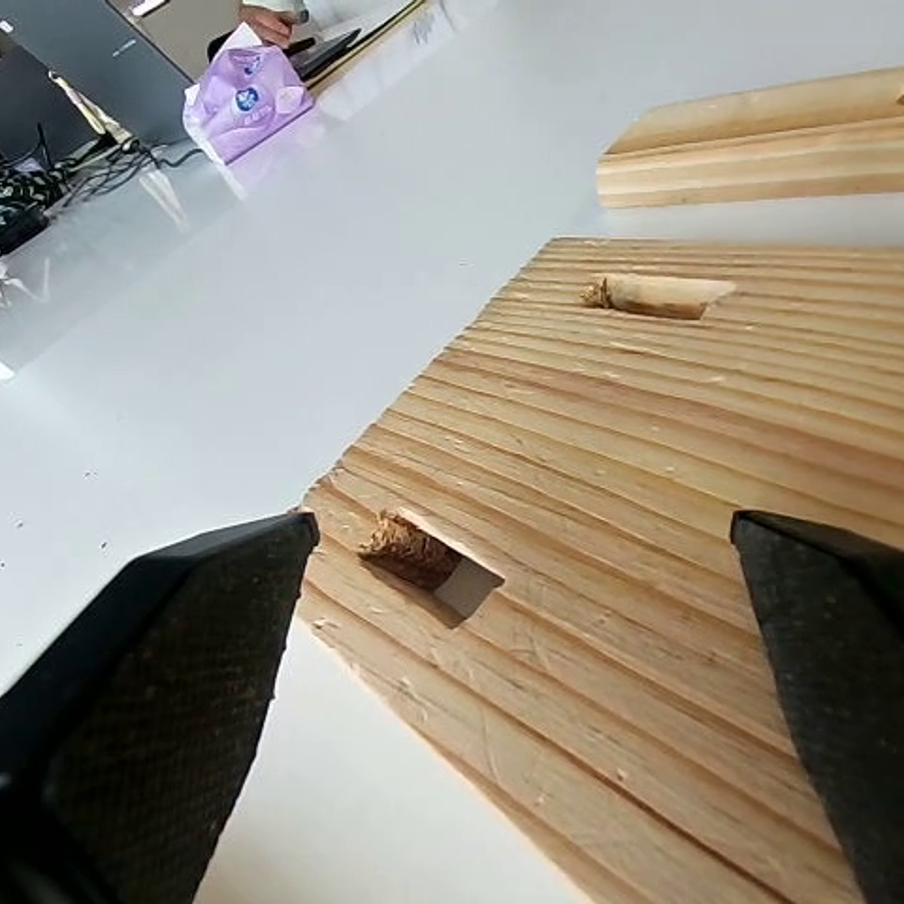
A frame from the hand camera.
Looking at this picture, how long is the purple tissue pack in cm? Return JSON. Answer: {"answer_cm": 12}
